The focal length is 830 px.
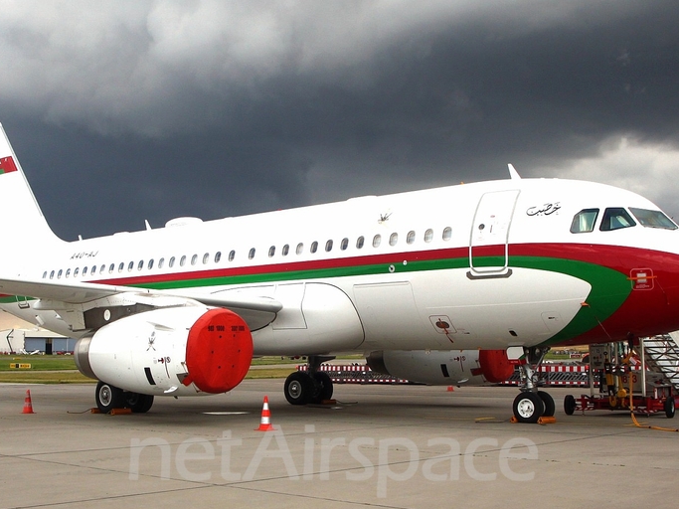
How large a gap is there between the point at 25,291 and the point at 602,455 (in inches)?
490

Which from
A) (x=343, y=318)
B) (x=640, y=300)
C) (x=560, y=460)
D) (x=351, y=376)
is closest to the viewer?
(x=560, y=460)

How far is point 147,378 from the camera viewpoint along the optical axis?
15.3 m

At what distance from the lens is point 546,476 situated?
29.6 feet

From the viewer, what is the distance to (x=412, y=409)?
19480 millimetres

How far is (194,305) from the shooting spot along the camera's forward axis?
54.5 feet

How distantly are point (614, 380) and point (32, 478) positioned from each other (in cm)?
1270

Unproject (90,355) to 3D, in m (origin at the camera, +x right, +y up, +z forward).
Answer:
(-4.88, -1.98, 16.39)

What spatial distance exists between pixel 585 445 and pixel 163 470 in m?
5.94

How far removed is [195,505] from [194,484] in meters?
1.13

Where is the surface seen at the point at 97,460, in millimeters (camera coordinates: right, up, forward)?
(-3032, -2589, 10485)

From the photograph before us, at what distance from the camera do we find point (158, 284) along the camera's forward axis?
20.9 m

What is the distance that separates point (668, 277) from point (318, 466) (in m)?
6.97

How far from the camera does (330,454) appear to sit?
35.7 feet

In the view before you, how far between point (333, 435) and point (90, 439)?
3770mm

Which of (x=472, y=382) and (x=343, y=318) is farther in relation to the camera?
(x=472, y=382)

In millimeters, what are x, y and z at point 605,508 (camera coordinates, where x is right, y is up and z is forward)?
(2317, -2209, 7307)

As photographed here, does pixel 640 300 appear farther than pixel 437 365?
No

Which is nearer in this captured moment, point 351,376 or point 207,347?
point 207,347

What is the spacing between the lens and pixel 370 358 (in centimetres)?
2062

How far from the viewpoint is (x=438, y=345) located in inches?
646

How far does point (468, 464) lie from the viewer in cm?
988

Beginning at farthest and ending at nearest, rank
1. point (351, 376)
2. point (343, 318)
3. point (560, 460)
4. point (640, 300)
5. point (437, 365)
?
point (351, 376) > point (437, 365) > point (343, 318) > point (640, 300) > point (560, 460)
